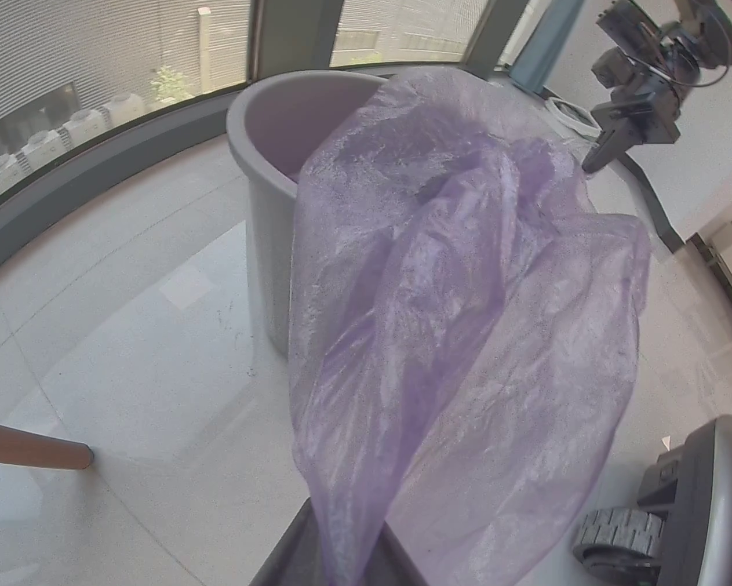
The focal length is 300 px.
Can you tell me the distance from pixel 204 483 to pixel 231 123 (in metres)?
0.298

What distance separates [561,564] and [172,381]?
55.2 centimetres

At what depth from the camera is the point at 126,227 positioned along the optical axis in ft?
1.196

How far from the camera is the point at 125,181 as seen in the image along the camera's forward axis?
0.415 metres

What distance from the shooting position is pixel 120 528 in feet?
0.555

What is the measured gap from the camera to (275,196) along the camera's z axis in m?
0.137

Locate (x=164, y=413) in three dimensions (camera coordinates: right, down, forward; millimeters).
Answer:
(-204, 118, 248)

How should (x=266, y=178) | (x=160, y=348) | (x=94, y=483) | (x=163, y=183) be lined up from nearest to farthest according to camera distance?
(x=266, y=178), (x=94, y=483), (x=160, y=348), (x=163, y=183)

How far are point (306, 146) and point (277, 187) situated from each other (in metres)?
0.169

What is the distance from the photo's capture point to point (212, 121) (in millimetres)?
513

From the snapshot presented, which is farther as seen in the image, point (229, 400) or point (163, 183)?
point (163, 183)

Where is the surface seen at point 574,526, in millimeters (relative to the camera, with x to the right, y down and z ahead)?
(309, 310, 303)

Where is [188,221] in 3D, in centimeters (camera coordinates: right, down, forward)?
(-25.9, -11.5, 40.3)

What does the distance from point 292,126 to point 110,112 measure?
1.455 ft

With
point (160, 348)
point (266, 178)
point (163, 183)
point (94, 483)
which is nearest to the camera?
point (266, 178)

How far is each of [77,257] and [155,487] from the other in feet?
1.101

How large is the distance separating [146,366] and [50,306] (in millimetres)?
177

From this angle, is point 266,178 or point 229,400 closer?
point 266,178

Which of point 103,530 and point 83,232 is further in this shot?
point 83,232

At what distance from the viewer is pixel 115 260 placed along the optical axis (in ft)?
1.076

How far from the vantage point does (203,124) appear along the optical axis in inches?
19.56

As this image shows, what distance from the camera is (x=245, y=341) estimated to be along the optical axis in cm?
32.3

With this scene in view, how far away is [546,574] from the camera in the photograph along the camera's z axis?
260mm
